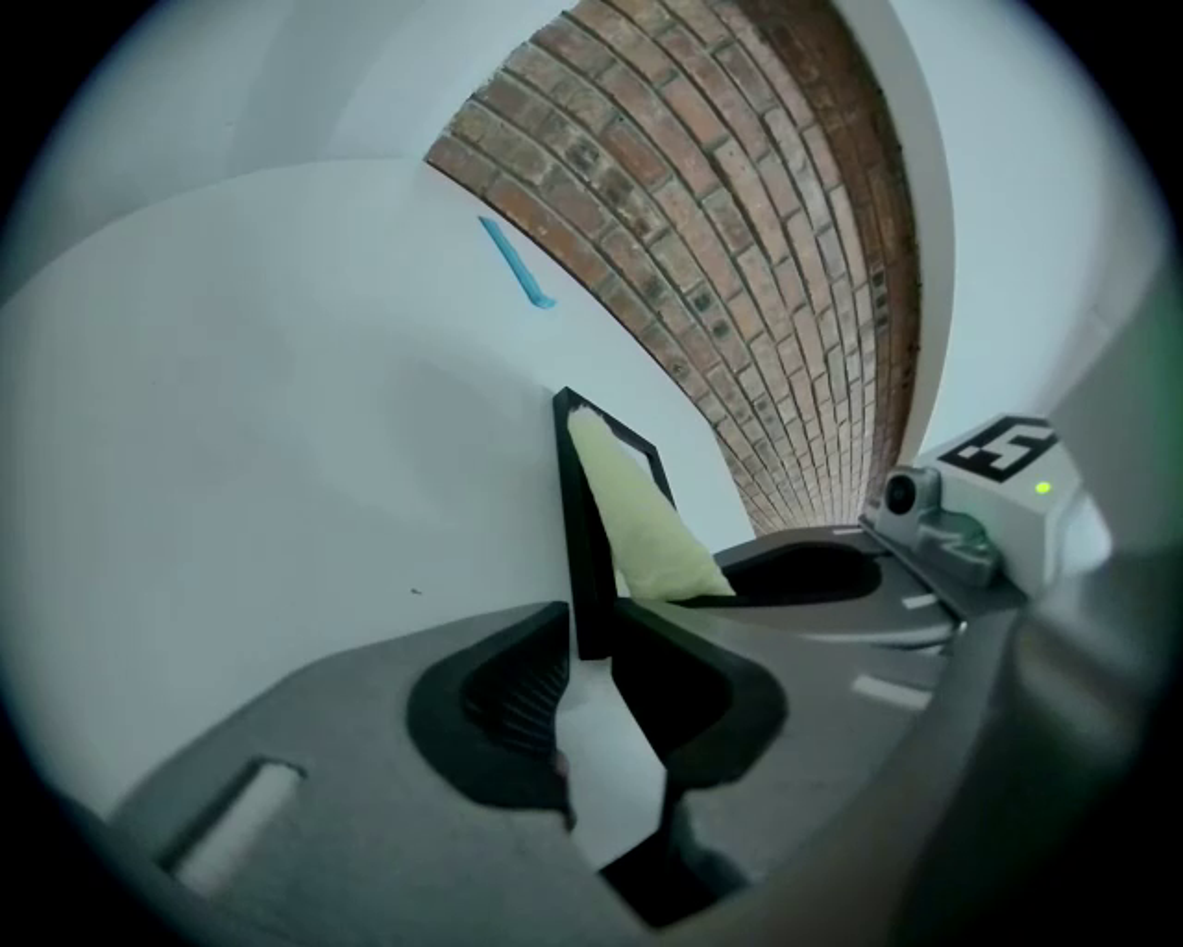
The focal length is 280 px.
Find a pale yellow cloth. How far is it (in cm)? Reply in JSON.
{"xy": [662, 563], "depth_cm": 9.9}
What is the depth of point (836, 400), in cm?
68.6
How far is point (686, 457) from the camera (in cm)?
36.1
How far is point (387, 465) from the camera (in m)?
0.08
